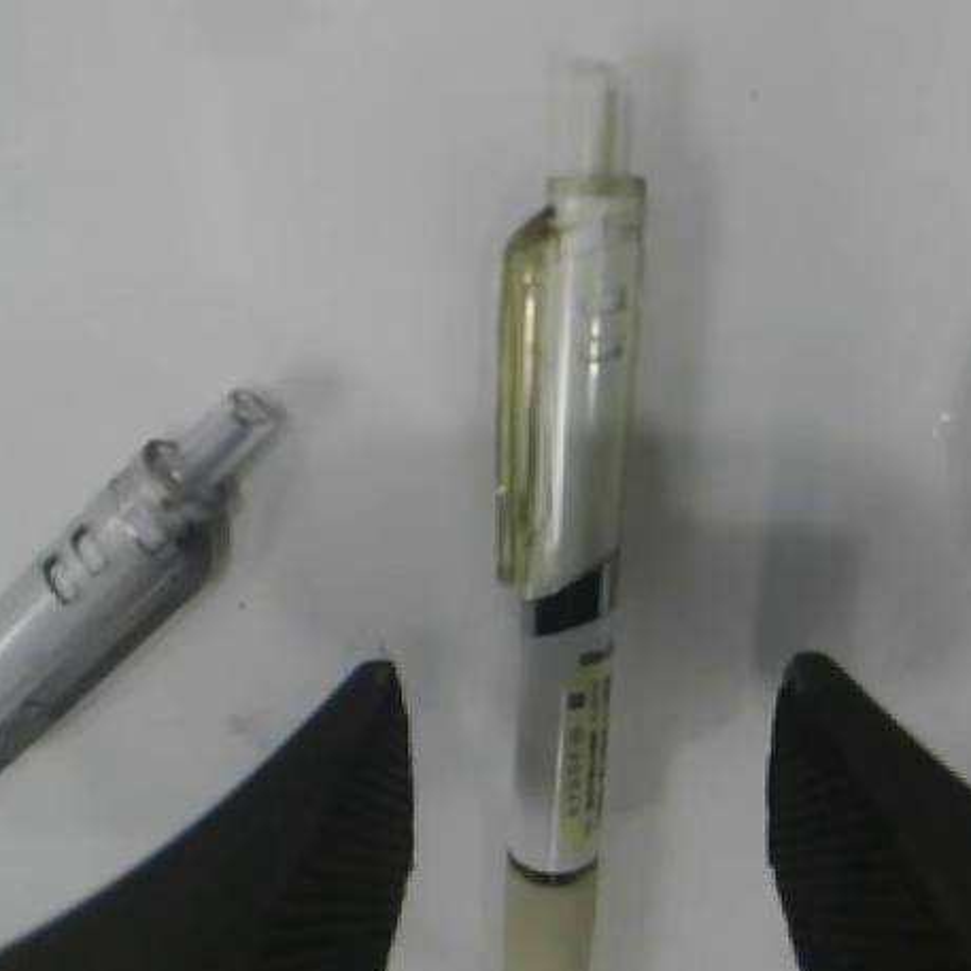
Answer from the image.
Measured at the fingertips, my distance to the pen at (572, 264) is 0.049 metres.
